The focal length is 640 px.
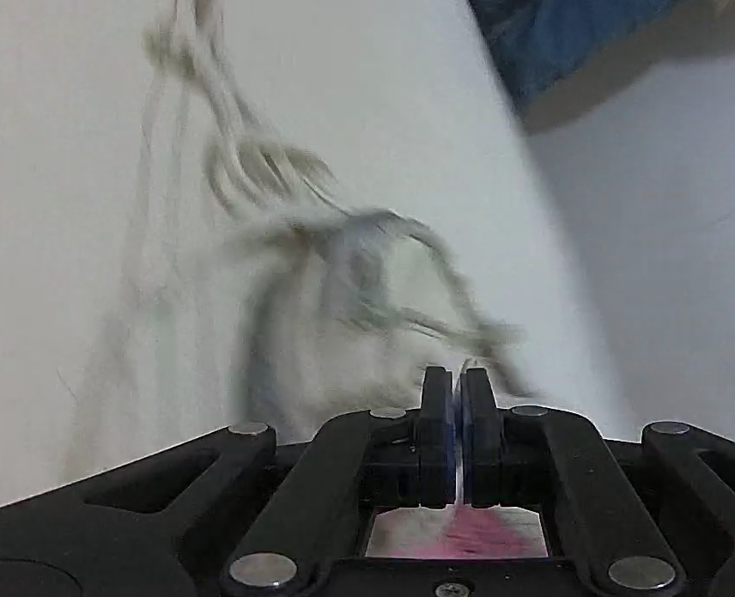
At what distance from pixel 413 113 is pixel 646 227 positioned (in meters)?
0.915

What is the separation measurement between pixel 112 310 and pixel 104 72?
0.348 feet

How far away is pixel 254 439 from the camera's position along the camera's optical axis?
0.315ft

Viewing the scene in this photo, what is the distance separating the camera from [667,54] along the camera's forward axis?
3.827ft

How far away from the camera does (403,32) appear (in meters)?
0.497

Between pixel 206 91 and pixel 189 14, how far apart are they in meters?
0.050

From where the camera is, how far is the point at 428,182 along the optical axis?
42.4 centimetres

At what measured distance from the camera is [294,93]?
1.132 ft

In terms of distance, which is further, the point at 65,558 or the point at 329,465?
the point at 329,465

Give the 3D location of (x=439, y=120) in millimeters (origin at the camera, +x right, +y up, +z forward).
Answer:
(54, 136, 475)

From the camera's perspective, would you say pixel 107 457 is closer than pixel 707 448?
No

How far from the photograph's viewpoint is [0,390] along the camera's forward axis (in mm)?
173

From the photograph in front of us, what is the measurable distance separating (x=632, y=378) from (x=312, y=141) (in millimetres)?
1045

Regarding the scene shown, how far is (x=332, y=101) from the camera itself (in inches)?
14.69

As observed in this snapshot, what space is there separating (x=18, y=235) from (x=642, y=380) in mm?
1197

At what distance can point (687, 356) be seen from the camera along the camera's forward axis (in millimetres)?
1120

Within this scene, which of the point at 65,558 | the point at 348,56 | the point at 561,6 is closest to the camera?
the point at 65,558

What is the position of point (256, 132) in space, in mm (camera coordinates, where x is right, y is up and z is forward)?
(-56, 80, 305)

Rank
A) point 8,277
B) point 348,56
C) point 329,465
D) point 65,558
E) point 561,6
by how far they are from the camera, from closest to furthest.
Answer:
point 65,558 → point 329,465 → point 8,277 → point 348,56 → point 561,6

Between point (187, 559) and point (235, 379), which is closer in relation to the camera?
point (187, 559)

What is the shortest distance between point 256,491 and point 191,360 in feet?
0.500

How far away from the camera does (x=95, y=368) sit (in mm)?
202

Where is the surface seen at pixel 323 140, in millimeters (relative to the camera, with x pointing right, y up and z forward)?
(-26, 87, 350)
